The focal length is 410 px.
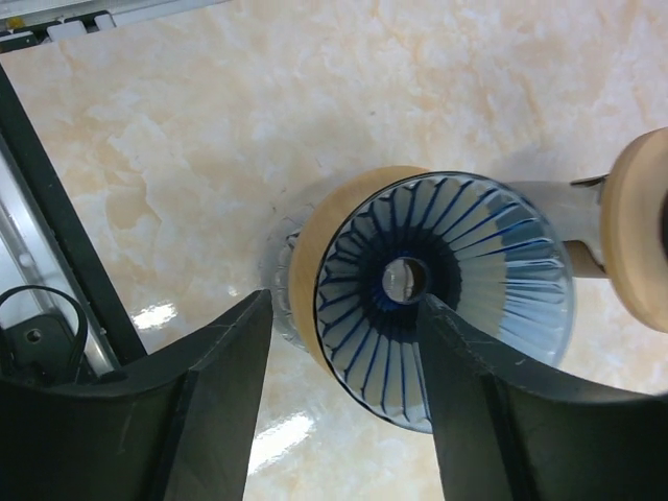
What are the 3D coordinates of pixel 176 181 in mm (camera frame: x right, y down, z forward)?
(-108, -47, 269)

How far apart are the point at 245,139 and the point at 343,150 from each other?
0.240ft

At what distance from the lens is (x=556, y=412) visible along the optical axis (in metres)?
0.05

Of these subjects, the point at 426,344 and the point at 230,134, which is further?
the point at 230,134

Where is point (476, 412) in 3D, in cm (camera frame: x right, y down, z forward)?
(2.7, 3.2, 8.1)

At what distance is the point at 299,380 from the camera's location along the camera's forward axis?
11.61 inches

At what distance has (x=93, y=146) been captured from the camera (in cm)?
25.4

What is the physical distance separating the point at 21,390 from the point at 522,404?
0.06m

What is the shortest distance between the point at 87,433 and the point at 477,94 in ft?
1.22

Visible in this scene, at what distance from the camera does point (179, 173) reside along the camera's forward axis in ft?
0.89

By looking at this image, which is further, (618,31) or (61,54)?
(618,31)

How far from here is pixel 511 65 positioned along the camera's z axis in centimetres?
36.5

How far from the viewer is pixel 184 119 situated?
0.892 feet

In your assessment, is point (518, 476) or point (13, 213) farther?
point (13, 213)

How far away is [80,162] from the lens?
251mm

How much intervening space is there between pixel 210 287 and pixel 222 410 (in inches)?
7.59

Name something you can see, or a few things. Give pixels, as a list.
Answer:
- dripper (490, 271)

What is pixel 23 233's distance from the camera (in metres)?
0.24
